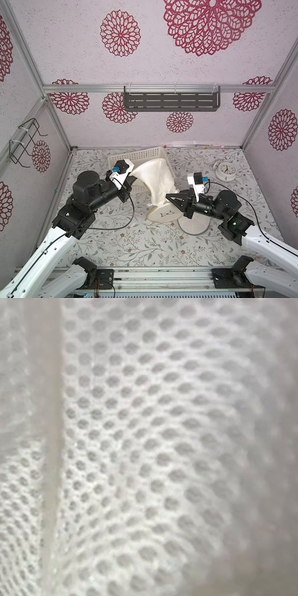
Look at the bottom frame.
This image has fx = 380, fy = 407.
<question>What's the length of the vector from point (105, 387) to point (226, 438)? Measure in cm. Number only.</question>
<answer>2.4</answer>
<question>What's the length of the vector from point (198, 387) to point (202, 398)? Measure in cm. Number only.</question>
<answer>0.2</answer>
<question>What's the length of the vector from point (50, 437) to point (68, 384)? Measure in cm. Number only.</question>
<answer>1.3</answer>
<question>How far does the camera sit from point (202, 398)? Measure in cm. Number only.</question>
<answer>7.1</answer>
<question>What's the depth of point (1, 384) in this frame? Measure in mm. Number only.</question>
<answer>80</answer>
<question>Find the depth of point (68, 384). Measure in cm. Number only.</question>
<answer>8.0</answer>
